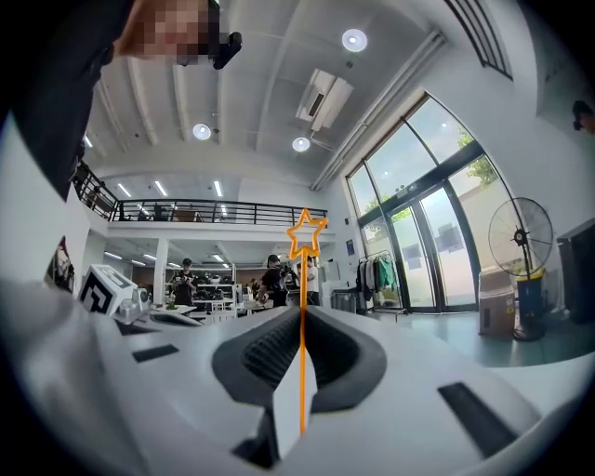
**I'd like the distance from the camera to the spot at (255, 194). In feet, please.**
Approximately 16.7 ft

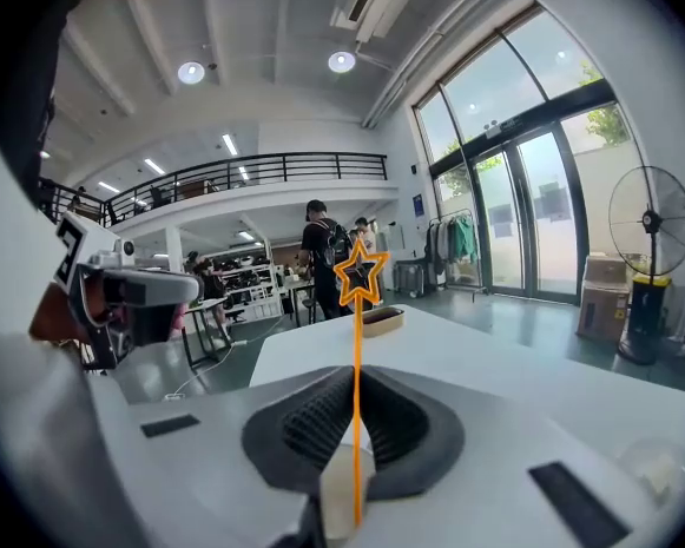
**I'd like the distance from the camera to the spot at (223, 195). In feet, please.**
Approximately 11.1 ft

